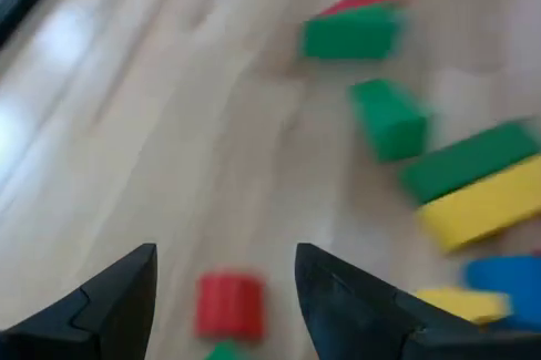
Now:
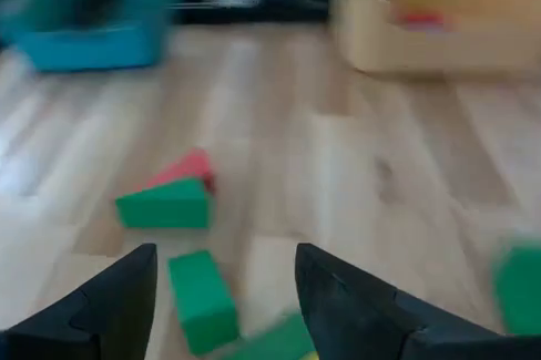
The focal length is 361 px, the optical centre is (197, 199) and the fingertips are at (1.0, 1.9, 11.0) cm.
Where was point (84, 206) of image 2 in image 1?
[260, 31]
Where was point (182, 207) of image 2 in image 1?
[364, 35]
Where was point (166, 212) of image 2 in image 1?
[351, 38]
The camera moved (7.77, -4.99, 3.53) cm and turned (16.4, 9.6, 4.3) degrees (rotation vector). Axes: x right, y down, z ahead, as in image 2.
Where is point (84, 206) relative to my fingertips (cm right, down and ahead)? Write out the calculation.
In image 1: (260, 31)
Lens distortion: small
With the camera's turn undone = (260, 31) rotated by (-16.4, -9.6, -4.3) degrees = (188, 144)
Disparity in x = 188 - 84 = 104 px
Pixels from centre = 188 - 197 = -9 px
Depth = (focal length * move right - pixels from centre * move ahead) / disparity = (361 * 7.77 - (-9) * 3.53) / 104 = (2804.97 - (-31.77)) / 104 = 2836.74 / 104 = 27.3 cm
Right of the camera = (x - centre x) * depth / focal length = (84 - 197) * 27.3 / 361 = -8.5 cm
Down from the camera = (y - centre y) * depth / focal length = (206 - 199) * 27.3 / 361 = 0.5 cm
From the fingertips = (right, down, depth) - fingertips = (-8.5, 0.5, 27.3) - (1.0, 1.9, 11.0) = (-9.5, -1.4, 16.3) cm
Between the fingers? no
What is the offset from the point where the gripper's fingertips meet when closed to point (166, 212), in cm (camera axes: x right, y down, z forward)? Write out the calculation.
In image 1: (351, 38)
Lens distortion: small
With the camera's turn undone = (351, 38) rotated by (-16.4, -9.6, -4.3) degrees = (267, 148)
Disparity in x = 267 - 166 = 101 px
Pixels from centre = 267 - 197 = 70 px
Depth = (focal length * move right - pixels from centre * move ahead) / disparity = (361 * 7.77 - 70 * 3.53) / 101 = (2804.97 - 247.1) / 101 = 2557.87 / 101 = 25.3 cm
Right of the camera = (x - centre x) * depth / focal length = (166 - 197) * 25.3 / 361 = -2.2 cm
Down from the camera = (y - centre y) * depth / focal length = (212 - 199) * 25.3 / 361 = 0.9 cm
From the fingertips = (right, down, depth) - fingertips = (-2.2, 0.9, 25.3) - (1.0, 1.9, 11.0) = (-3.2, -1.0, 14.3) cm
Between the fingers? no
